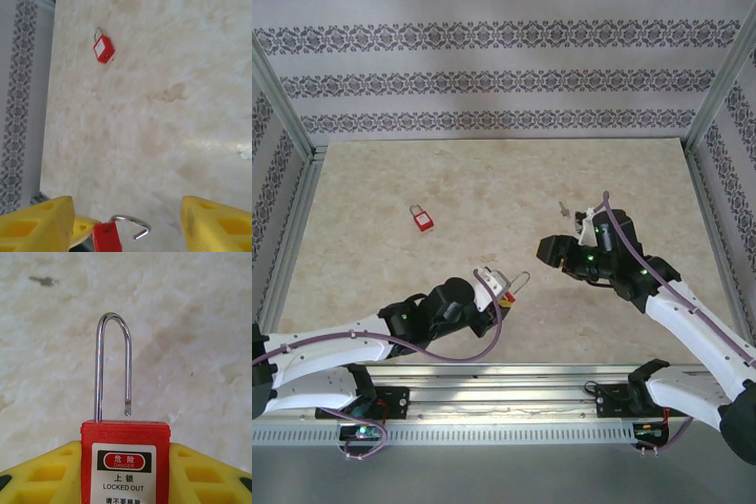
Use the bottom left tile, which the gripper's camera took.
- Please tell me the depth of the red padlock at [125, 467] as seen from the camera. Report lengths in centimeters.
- Maybe 8.5cm.
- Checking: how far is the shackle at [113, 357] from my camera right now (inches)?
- 11.5in.
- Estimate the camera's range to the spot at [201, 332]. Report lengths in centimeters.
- Looks like 32.3cm.
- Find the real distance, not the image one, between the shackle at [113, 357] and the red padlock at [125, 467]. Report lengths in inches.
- Roughly 8.6in in a straight line.
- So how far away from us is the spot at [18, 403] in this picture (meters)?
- About 0.251m from the camera.
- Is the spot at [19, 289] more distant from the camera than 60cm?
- No
